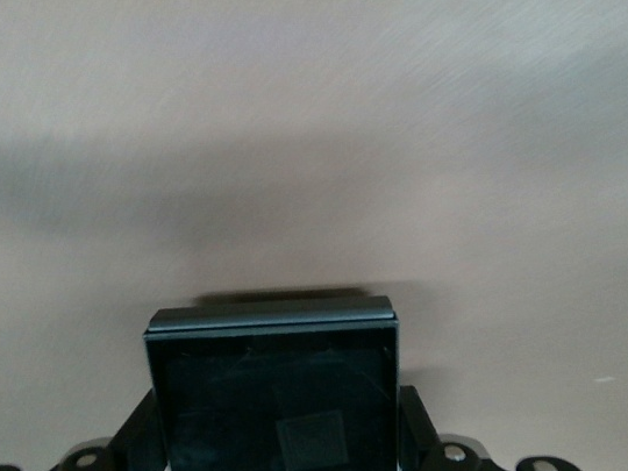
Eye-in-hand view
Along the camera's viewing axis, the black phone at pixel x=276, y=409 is 13.3 cm out.
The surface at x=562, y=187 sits 14.0 cm from the camera.
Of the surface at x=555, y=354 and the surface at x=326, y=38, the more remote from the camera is the surface at x=555, y=354.
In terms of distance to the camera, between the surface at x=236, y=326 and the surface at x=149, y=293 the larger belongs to the surface at x=149, y=293.
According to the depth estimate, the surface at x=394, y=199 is 14.2 cm from the camera.
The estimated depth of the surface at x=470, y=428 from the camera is 16.3 cm.
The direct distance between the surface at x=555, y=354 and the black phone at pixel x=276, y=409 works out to 9.8 cm.
